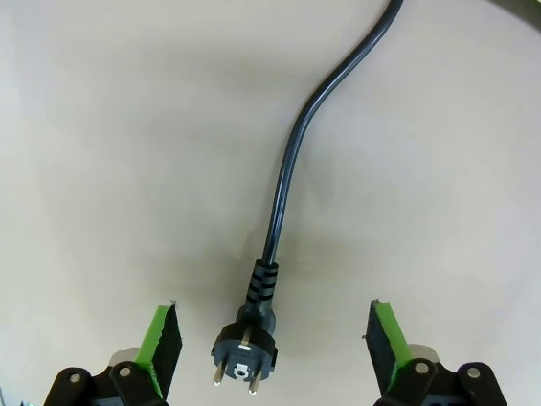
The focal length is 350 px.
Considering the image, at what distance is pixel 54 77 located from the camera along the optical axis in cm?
16.9

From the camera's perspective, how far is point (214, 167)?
18.2 centimetres

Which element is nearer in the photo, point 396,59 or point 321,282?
point 396,59

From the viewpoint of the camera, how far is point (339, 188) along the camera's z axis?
7.22 inches

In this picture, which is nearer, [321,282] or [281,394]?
[321,282]

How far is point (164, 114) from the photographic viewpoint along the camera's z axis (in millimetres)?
175

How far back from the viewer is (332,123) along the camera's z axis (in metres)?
0.175

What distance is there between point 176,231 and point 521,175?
8.42 inches

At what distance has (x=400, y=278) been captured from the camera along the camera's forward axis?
19.7 cm

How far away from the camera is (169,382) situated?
0.113 m

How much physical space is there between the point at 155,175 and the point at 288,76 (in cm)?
8.9

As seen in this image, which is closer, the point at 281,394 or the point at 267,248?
the point at 267,248

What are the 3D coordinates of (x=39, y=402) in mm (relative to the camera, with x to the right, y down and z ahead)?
(-222, 190, 240)

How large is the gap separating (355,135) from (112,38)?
143 millimetres

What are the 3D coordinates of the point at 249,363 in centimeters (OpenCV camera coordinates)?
(-1.1, 8.6, 17.2)

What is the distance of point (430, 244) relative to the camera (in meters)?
0.191

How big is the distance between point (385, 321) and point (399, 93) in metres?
0.117

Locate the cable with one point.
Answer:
(288, 162)
